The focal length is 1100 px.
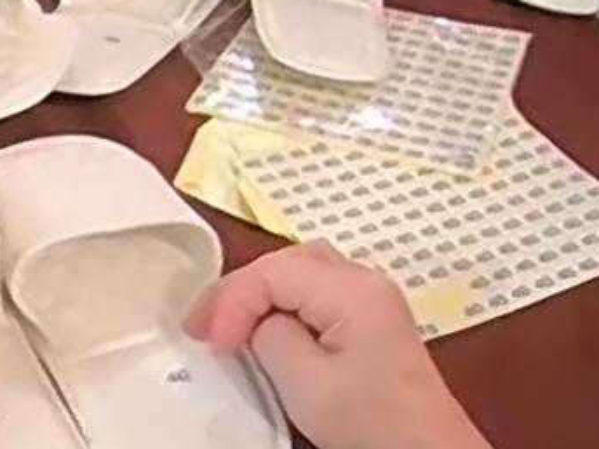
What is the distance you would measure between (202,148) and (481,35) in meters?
0.215

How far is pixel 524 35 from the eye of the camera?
0.711m

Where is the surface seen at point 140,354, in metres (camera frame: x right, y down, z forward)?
(-0.070, 0.057, 0.482)

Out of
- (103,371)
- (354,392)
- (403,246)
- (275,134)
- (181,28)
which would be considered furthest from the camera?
(181,28)

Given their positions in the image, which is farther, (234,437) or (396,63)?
(396,63)

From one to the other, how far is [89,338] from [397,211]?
17.8cm

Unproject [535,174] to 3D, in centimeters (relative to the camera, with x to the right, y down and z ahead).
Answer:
(12.7, -2.7, 60.7)

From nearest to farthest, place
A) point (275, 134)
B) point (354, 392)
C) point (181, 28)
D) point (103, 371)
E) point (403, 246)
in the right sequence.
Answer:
1. point (354, 392)
2. point (103, 371)
3. point (403, 246)
4. point (275, 134)
5. point (181, 28)

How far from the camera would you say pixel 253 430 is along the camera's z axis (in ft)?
1.469

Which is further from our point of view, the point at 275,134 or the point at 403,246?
the point at 275,134

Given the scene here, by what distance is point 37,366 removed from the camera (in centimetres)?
47.4

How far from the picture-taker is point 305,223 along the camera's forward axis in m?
0.562

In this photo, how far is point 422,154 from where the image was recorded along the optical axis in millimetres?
614

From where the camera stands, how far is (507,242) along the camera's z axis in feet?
1.855

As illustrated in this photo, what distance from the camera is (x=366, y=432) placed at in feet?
1.370

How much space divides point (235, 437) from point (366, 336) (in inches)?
2.75

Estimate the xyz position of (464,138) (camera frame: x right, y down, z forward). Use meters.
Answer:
(0.092, -0.048, 0.629)

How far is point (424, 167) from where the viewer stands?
0.605m

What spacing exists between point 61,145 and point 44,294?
0.103m

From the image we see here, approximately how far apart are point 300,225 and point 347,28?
18.2cm

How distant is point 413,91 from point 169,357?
0.265 m

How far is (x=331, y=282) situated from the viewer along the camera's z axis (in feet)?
1.459

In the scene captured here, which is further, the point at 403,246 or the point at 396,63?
the point at 396,63
